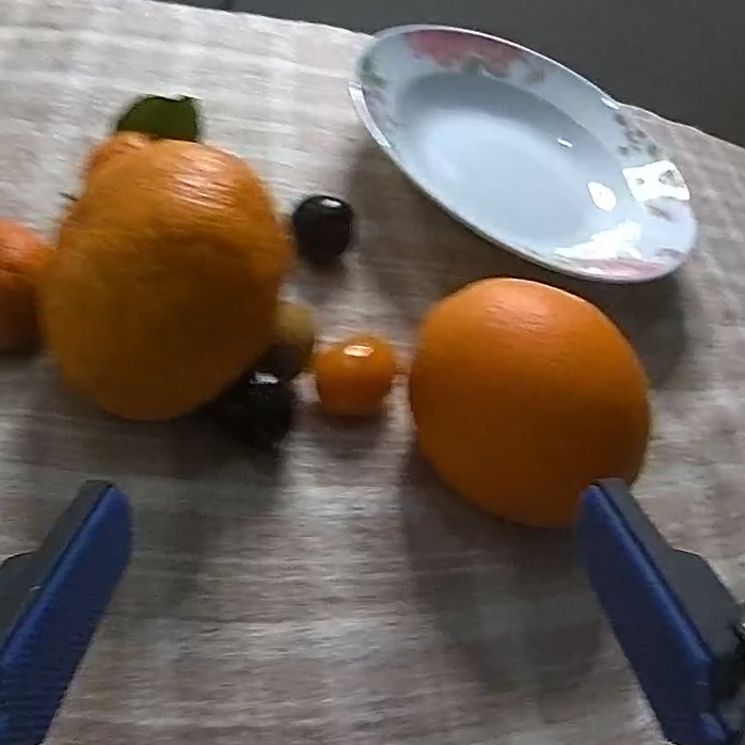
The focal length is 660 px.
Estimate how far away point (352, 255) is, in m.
0.25
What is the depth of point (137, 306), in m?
0.14
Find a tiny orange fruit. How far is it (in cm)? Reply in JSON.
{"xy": [355, 376], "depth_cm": 19.2}
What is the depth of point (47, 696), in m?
0.07
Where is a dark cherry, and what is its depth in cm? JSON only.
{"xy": [323, 226], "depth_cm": 23.0}
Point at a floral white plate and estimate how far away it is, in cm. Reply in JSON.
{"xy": [647, 242], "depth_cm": 27.8}
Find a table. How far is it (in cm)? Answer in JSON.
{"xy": [263, 669], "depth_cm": 14.5}
